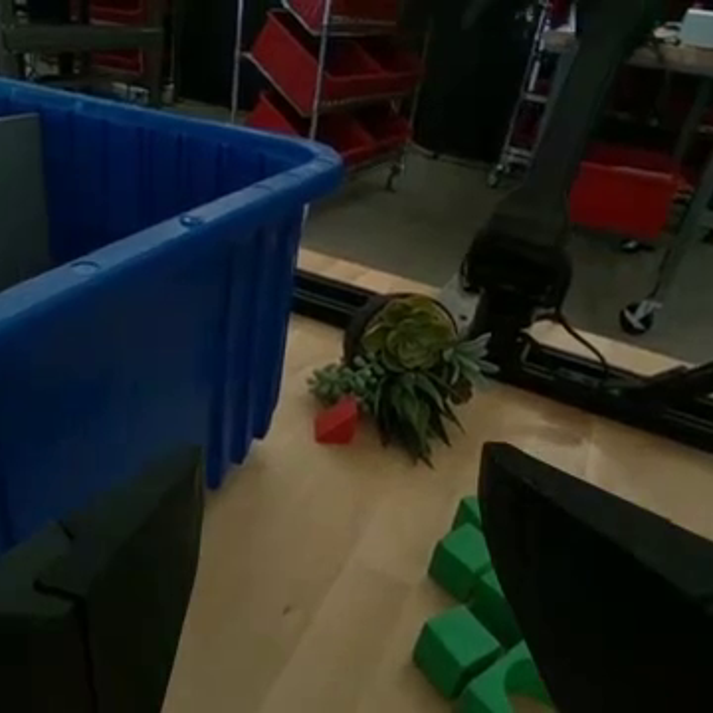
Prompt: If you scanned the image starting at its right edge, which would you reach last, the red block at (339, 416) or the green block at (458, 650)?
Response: the red block

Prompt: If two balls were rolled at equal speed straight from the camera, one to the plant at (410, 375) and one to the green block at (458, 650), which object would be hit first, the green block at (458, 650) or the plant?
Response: the green block

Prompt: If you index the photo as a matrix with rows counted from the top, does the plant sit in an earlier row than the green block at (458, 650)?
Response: yes

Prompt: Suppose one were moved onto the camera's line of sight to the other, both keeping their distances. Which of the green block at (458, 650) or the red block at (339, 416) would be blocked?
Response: the red block

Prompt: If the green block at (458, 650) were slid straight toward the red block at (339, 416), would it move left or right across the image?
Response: left

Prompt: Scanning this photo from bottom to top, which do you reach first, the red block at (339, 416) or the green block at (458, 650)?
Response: the green block

